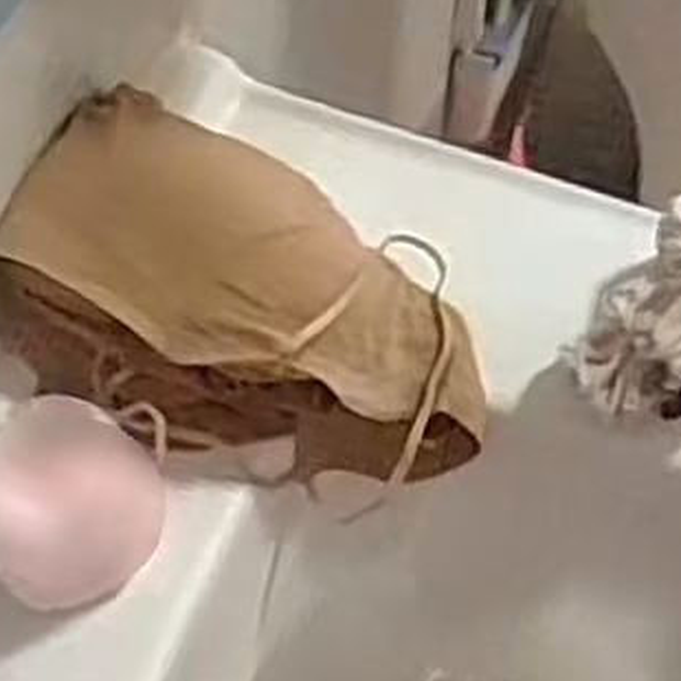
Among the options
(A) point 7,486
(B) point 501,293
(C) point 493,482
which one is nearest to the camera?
(A) point 7,486

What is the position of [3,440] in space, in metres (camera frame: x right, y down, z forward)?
(-0.119, 0.035, 0.526)

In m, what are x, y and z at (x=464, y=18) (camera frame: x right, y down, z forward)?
(0.106, -0.276, 1.252)

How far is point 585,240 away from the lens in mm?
654

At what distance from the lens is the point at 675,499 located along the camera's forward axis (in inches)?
23.16

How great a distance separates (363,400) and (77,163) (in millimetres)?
141

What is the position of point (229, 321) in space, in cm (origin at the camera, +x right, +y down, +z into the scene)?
(-4.2, -0.7, 55.7)

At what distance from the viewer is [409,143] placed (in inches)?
26.11

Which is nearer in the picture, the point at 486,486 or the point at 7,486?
the point at 7,486

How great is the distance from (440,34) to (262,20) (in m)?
0.348

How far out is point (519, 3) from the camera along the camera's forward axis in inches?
49.69

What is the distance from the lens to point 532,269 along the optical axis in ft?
2.208

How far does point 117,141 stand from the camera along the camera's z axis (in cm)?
57.3

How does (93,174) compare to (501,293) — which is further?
(501,293)

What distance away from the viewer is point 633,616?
613 mm

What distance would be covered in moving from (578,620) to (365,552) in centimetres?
9.2

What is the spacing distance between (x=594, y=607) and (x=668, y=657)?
3.6 centimetres

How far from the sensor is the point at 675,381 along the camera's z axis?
567 mm

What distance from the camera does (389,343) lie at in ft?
1.943

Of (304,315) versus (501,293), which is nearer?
(304,315)

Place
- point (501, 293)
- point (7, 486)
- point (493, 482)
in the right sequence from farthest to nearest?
point (501, 293) → point (493, 482) → point (7, 486)

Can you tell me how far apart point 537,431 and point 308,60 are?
77.9 cm

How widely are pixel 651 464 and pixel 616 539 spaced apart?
0.125 ft
